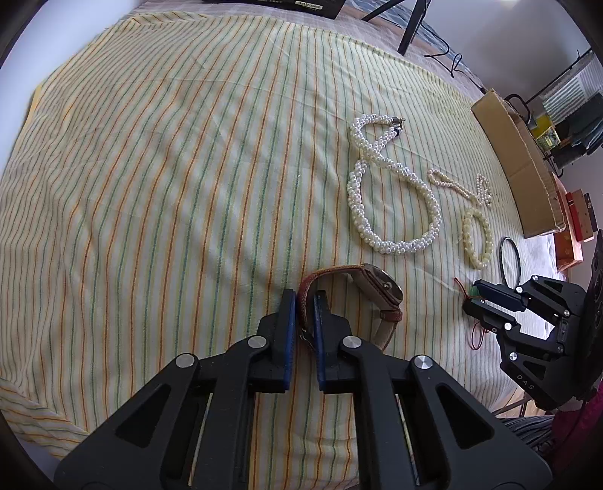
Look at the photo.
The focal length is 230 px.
Give me the depth of the spot at [132, 225]. Answer in mm. Number only.
103
Give me the depth of the spot at [244, 270]. Answer in mm. Number only.
117
Give me the depth of the spot at [481, 230]. Answer in mm. Number only.
191
Give me the depth of the spot at [371, 120]. Answer in mm. Number only.
176
